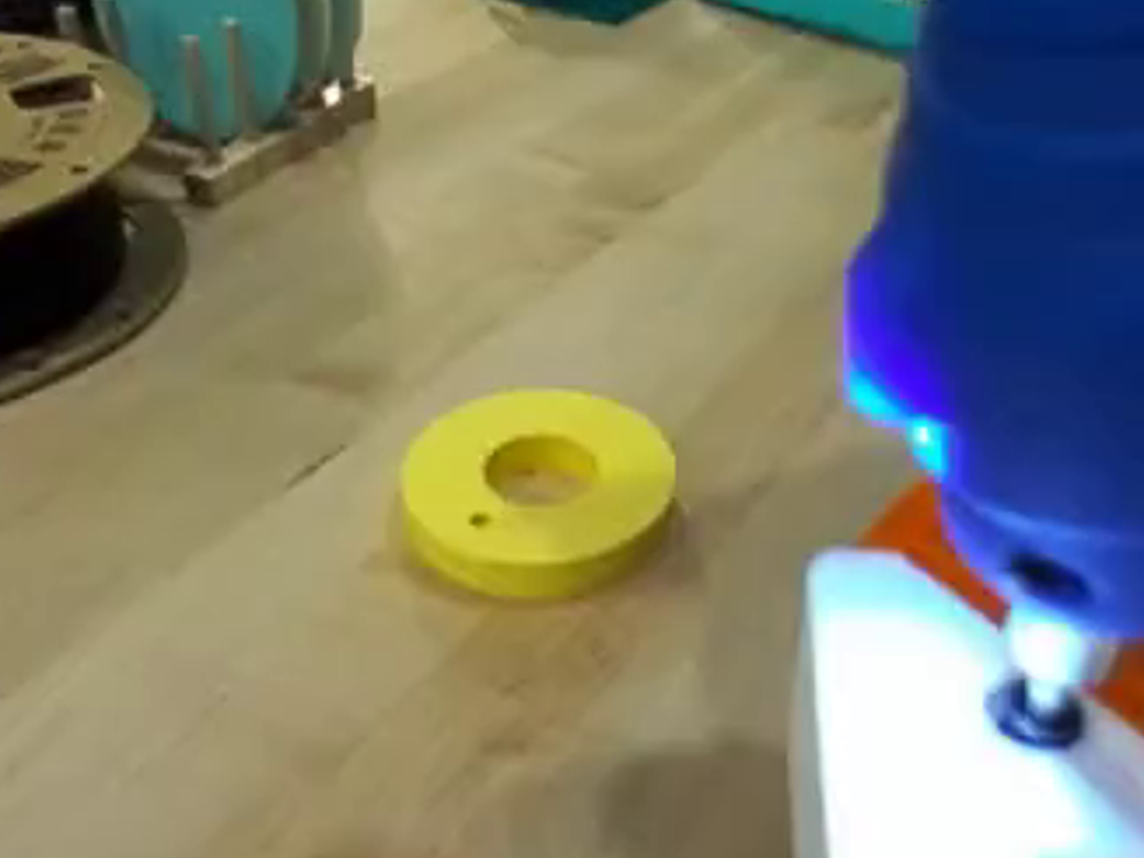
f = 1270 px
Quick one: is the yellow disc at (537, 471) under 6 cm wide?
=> nope
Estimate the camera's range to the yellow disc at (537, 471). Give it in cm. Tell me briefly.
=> The depth at the yellow disc at (537, 471) is 43.2 cm.
